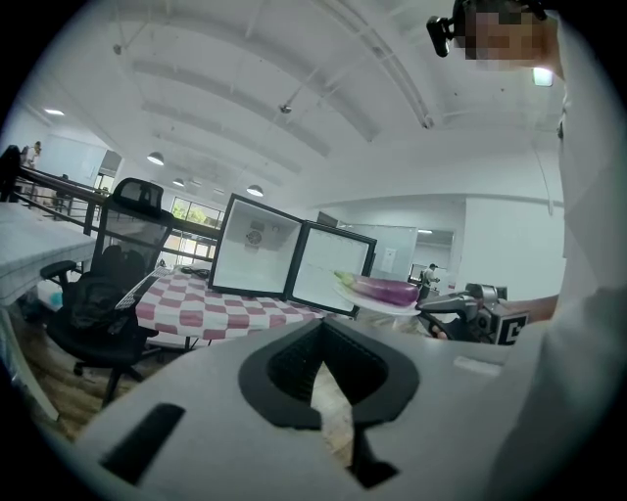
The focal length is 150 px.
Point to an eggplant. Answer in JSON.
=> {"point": [383, 286]}
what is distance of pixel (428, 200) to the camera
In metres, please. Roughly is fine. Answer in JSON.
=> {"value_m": 1.8}
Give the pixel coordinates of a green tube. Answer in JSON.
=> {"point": null}
